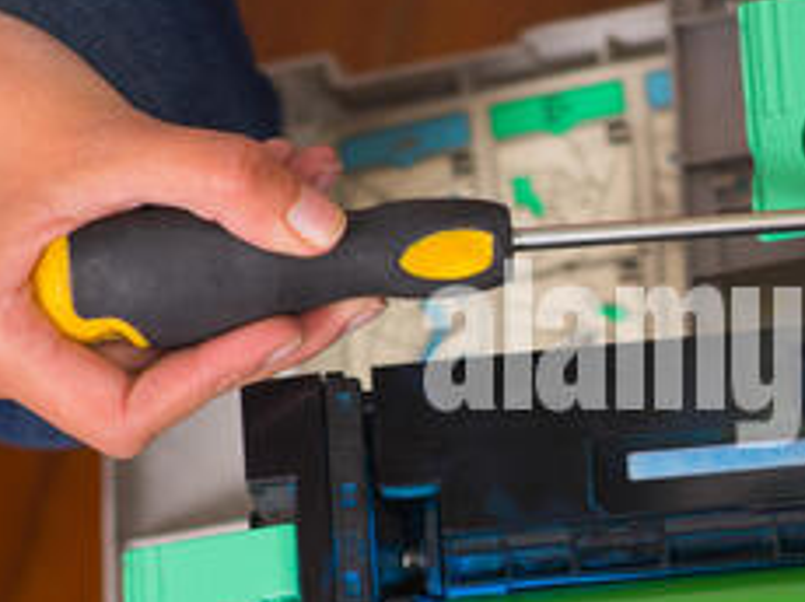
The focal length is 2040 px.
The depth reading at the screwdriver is 46 cm.
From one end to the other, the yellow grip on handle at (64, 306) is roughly 3 cm.
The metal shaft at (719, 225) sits 46 cm from the camera.
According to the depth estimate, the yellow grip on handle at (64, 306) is 47 cm from the camera.
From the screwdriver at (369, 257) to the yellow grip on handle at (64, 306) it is 7 cm.
